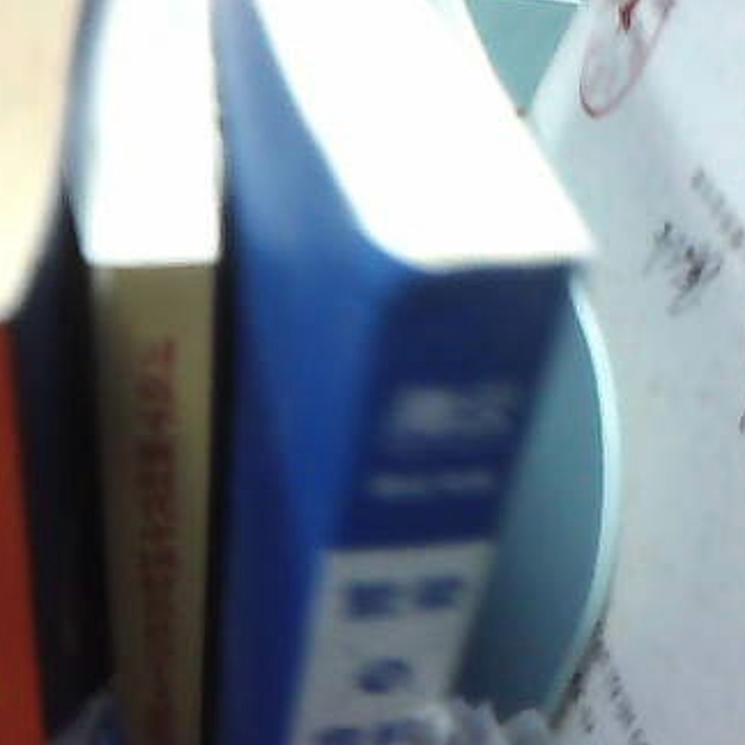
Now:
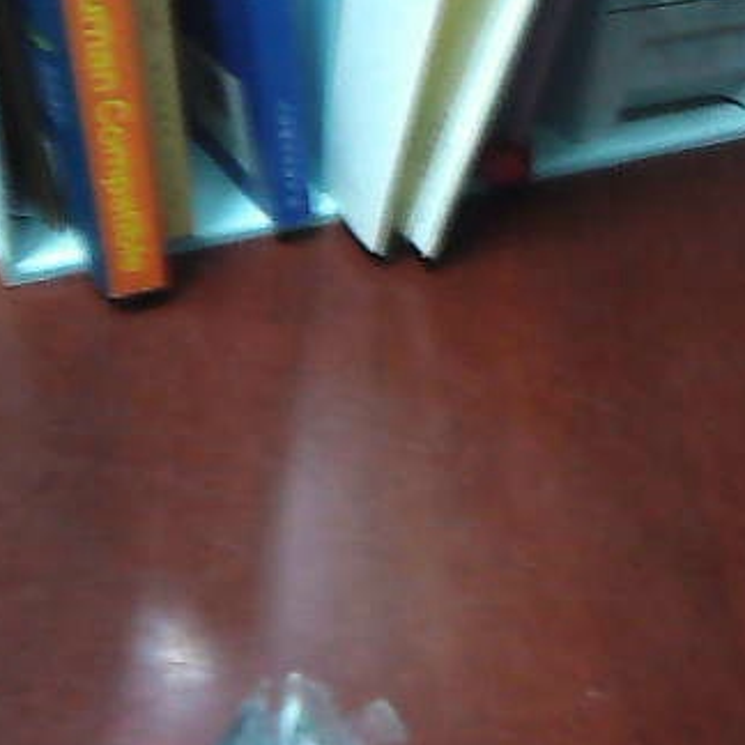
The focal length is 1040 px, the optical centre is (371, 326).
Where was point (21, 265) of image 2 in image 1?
out of view
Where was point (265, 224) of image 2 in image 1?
out of view
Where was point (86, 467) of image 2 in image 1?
out of view
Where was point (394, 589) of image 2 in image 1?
out of view
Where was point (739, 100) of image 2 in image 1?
out of view
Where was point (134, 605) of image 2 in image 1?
out of view
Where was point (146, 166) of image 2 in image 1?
out of view
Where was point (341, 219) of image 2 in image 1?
out of view
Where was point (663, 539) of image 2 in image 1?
out of view
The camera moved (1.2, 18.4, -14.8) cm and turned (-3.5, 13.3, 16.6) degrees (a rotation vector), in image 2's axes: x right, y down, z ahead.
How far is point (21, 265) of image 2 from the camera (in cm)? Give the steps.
Match in image 1: out of view, so can't triangulate
Estimated depth: about 35.0 cm
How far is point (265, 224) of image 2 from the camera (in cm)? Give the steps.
Match in image 1: out of view, so can't triangulate
Estimated depth: about 38.4 cm
